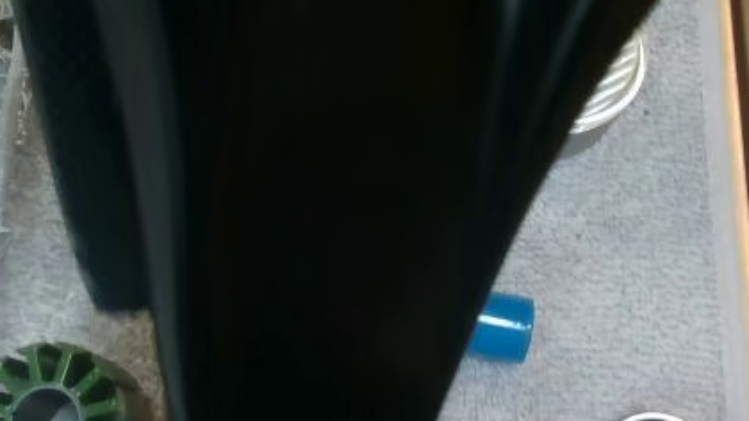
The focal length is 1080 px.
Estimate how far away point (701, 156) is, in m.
0.303
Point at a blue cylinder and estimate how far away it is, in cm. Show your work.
Position in the image: (503, 332)
Opposite edges: (496, 359), (509, 294)
Span in the image = √((509 - 496)² + (359 - 294)²) = 66 px
True span ≈ 1.7 cm
Depth = focal length × true span / span in the image = 1080 × 1.7 / 66 = 27.8 cm
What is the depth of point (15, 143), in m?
0.310
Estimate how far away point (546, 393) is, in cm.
28.8
